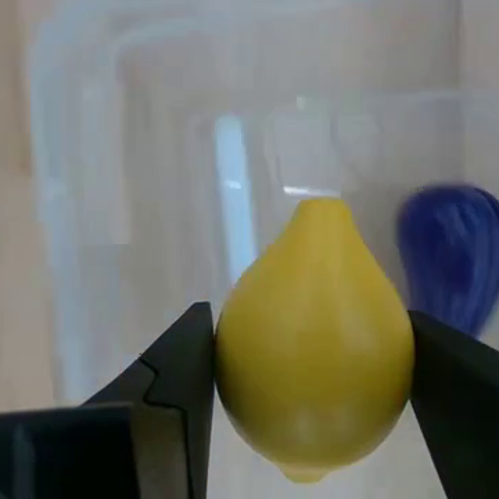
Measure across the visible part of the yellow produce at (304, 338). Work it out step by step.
Actual span ≈ 4.4 cm
Edge pixels: (257, 257), (369, 452)
Span in pixels = √((369 − 257)² + (452 − 257)²) = 225 px
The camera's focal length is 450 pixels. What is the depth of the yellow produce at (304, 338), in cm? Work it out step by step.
Depth = focal length × actual span / span in pixels = 450 × 4.4 / 225 = 8.8 cm
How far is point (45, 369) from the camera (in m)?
0.212
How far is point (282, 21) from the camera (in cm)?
17.3
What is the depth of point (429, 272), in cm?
14.2
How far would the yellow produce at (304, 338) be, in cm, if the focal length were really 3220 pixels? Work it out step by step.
Depth = focal length × actual span / span in pixels = 3220 × 4.4 / 225 = 63.0 cm
